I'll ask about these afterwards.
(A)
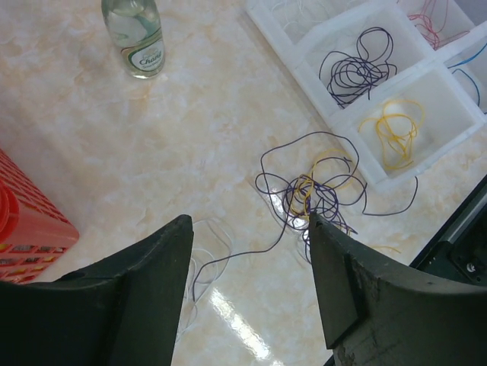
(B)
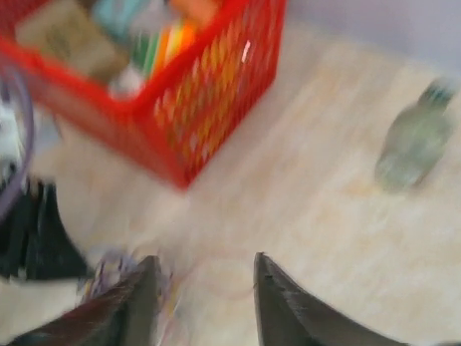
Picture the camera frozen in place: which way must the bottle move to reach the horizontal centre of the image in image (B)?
left
